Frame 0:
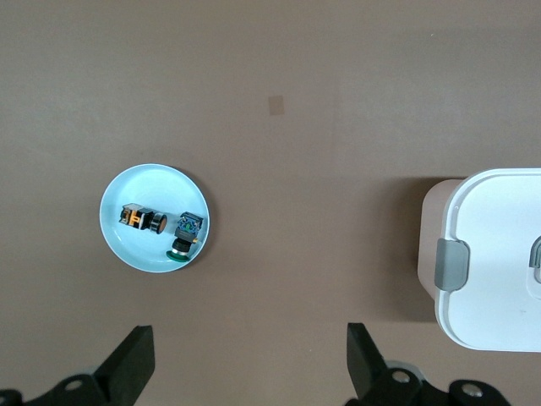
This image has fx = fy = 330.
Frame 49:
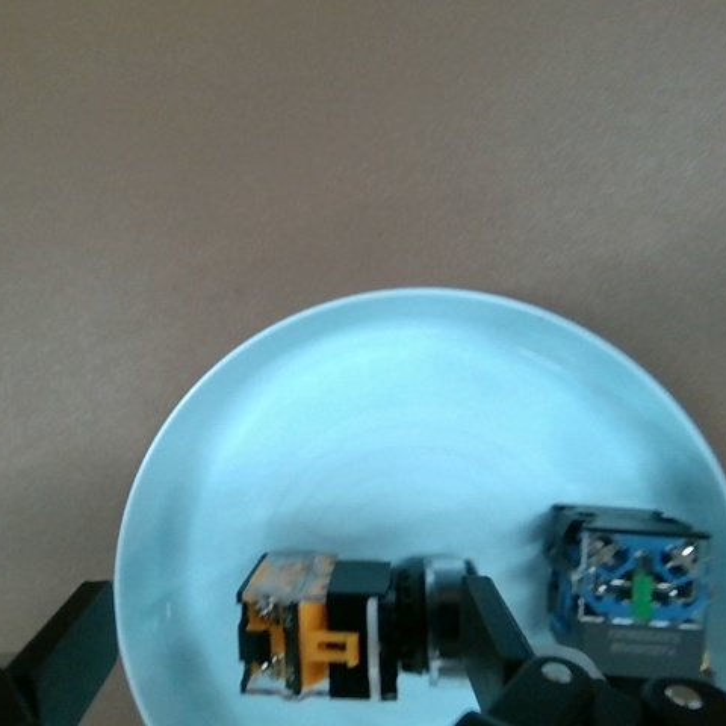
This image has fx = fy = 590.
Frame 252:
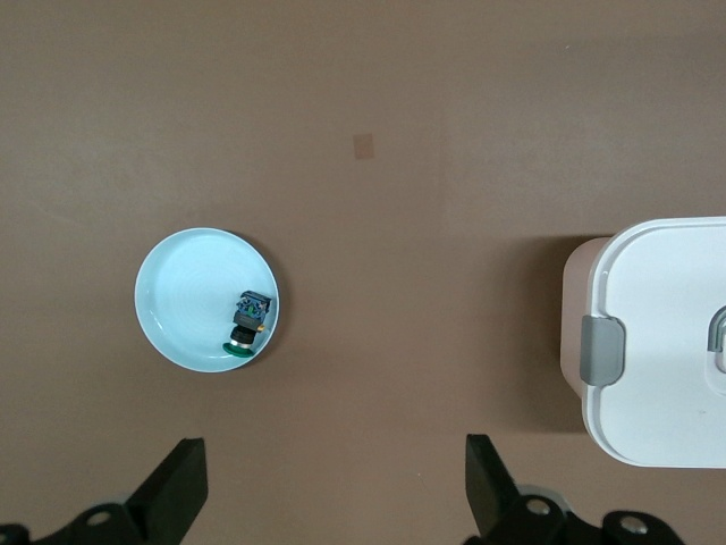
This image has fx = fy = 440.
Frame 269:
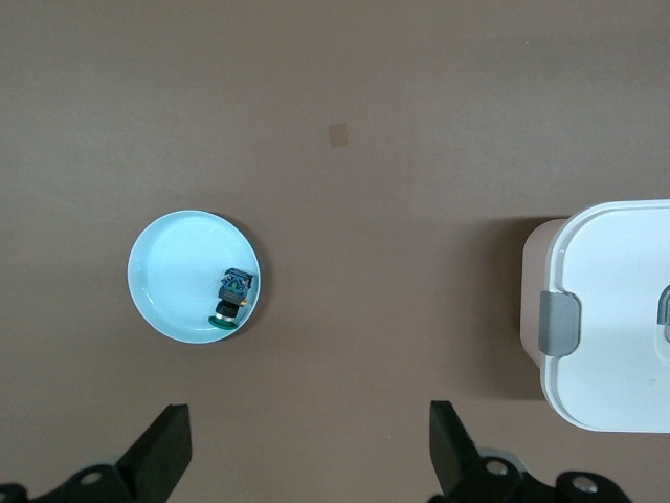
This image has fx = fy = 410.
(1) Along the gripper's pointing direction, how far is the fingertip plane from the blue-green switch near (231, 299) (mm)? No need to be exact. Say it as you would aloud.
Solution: Three hundred seventy-six millimetres.
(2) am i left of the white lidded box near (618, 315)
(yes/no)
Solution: Yes.
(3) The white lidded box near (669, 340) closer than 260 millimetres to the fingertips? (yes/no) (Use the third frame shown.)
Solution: No.
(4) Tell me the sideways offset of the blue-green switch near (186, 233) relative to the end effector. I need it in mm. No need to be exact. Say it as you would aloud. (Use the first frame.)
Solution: One hundred thirty-two millimetres left.
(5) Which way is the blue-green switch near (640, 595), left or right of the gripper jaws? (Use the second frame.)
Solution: Right.
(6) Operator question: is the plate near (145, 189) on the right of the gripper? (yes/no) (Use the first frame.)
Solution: No.
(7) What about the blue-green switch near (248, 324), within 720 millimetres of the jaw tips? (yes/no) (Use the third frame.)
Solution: Yes.
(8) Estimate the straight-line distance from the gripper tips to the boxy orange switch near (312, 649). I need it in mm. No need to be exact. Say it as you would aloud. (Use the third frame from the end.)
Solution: Sixteen millimetres.
